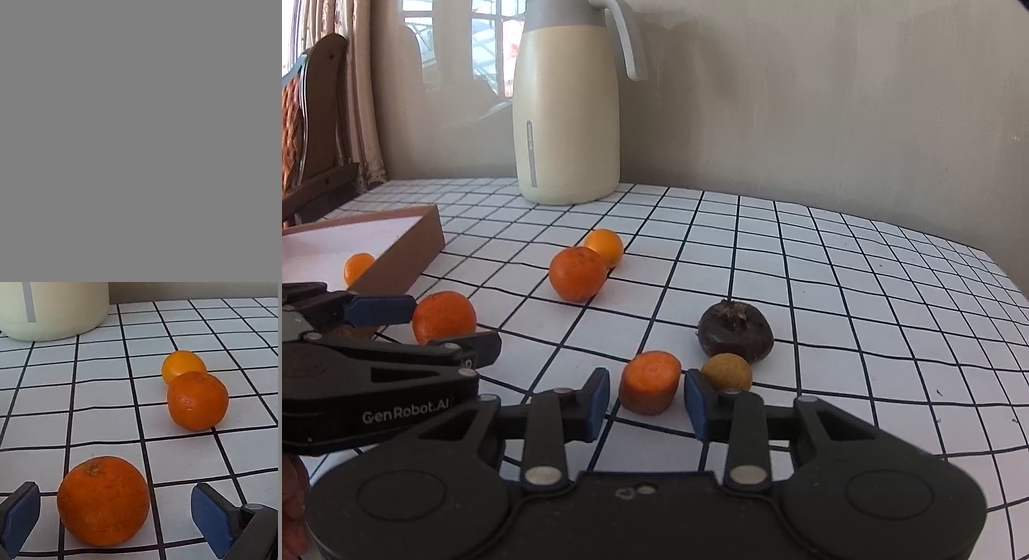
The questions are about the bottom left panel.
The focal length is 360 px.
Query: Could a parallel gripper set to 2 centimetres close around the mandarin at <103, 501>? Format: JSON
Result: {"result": false}
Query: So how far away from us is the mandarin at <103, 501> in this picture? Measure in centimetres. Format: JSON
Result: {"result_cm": 14.8}
